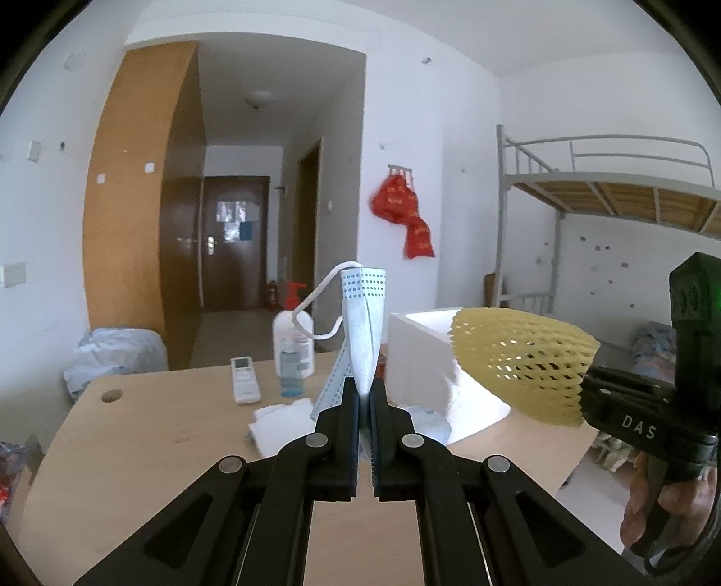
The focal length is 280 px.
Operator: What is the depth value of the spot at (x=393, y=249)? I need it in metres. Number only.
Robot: 1.87
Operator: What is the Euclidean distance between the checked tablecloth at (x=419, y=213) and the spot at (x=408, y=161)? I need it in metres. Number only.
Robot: not in the image
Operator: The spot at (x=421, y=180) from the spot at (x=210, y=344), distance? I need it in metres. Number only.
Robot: 2.48
